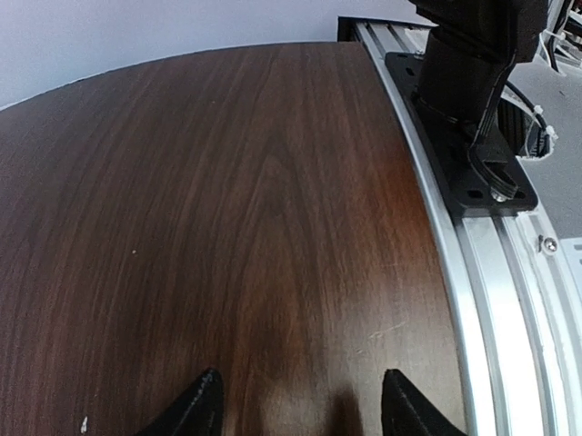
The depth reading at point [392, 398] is 8.1 centimeters.
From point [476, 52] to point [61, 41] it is 52.7 centimeters.
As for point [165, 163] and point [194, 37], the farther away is point [194, 37].
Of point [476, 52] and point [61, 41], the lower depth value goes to point [476, 52].
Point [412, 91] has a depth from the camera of 21.8 centimeters.
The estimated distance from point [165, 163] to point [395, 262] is 16.2 centimeters.
